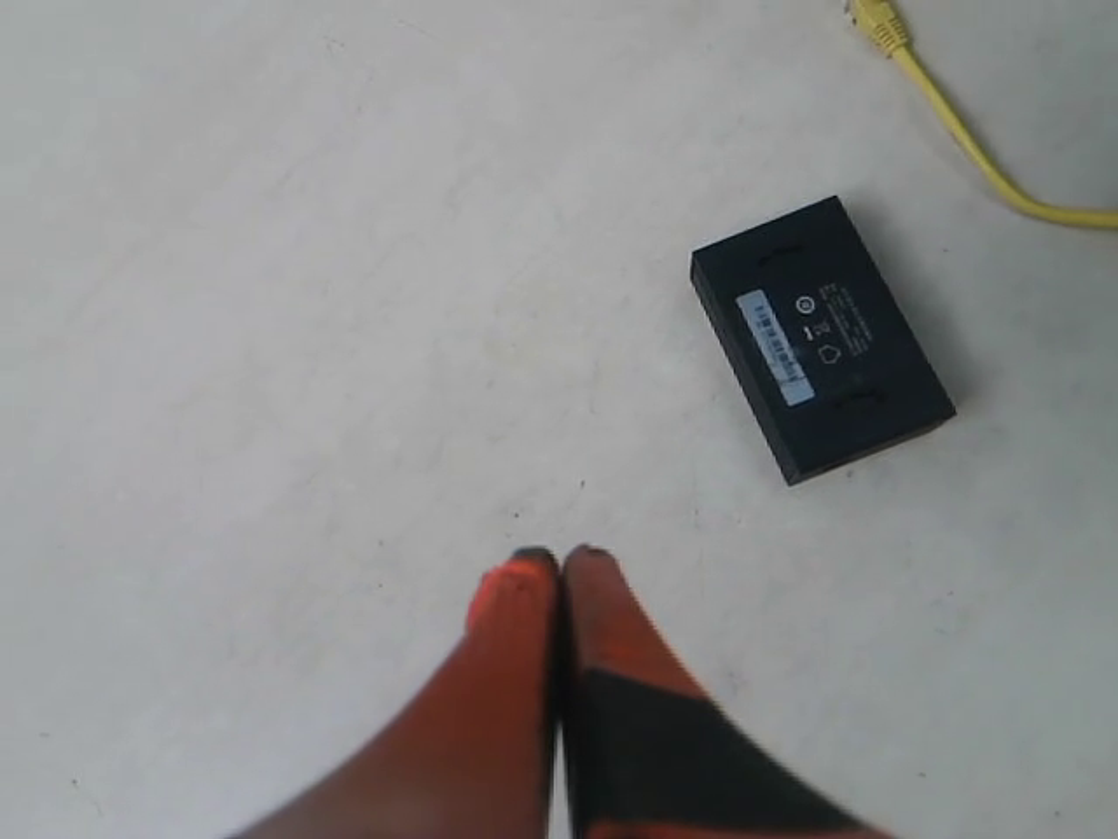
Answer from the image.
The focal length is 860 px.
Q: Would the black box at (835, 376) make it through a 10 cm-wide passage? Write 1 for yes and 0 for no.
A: 1
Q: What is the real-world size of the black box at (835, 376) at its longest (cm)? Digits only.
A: 8.0
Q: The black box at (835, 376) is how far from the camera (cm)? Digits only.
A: 26.7
